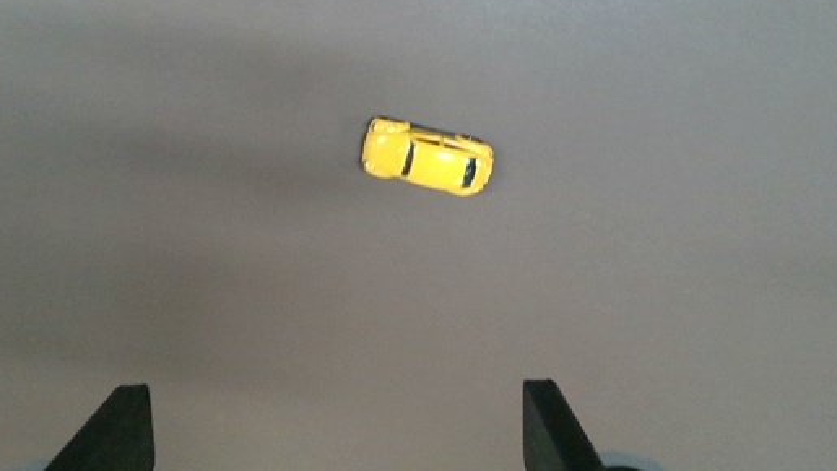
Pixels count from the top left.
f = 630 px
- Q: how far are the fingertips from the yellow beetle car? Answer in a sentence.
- The gap from the gripper tips to the yellow beetle car is around 0.331 metres.
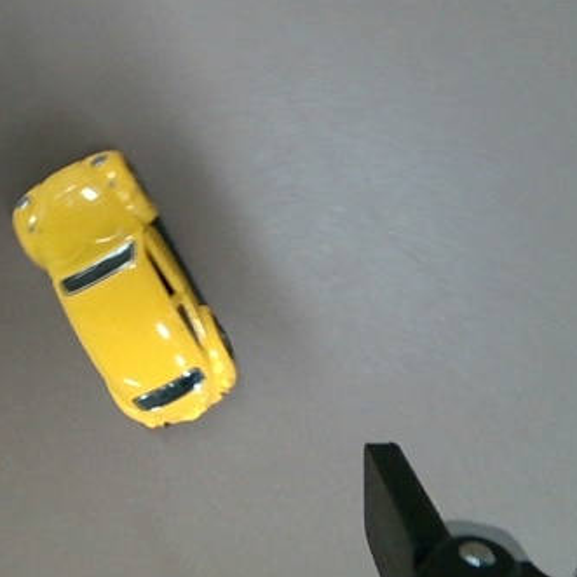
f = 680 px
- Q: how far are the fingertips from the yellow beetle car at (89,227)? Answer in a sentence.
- The gap from the gripper tips to the yellow beetle car is around 0.084 metres.
